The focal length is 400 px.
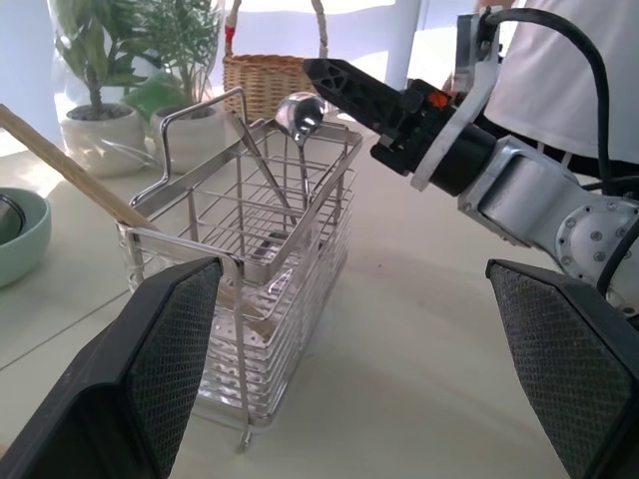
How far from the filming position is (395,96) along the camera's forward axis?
0.236 metres

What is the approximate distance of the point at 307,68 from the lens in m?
0.252

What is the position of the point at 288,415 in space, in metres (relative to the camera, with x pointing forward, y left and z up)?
(0.259, 0.020, -0.115)

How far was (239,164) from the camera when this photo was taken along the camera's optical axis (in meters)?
0.289

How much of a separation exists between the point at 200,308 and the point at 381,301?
0.948 feet

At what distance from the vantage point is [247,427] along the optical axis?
248 mm

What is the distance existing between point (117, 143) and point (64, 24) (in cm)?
16.0

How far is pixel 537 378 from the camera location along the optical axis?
8.1cm

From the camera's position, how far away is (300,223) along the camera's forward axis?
19.1 centimetres

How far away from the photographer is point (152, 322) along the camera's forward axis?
0.215ft

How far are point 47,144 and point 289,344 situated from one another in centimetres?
17.5

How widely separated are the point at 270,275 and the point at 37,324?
9.95 inches

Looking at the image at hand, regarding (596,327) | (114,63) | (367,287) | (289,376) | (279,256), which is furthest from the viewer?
(114,63)

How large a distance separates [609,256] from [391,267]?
209mm

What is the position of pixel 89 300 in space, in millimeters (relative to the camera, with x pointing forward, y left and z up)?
(336, 196, -51)

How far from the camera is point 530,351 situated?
0.084 metres

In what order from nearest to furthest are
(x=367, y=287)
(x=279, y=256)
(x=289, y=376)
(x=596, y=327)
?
(x=596, y=327) → (x=279, y=256) → (x=289, y=376) → (x=367, y=287)

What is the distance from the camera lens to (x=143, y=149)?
1.728ft

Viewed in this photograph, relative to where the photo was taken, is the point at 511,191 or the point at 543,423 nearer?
the point at 543,423

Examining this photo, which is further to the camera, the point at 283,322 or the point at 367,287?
the point at 367,287

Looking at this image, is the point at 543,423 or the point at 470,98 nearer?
the point at 543,423

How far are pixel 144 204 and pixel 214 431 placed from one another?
14.7 cm

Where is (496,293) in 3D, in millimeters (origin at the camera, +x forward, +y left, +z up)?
(101, -46, -14)
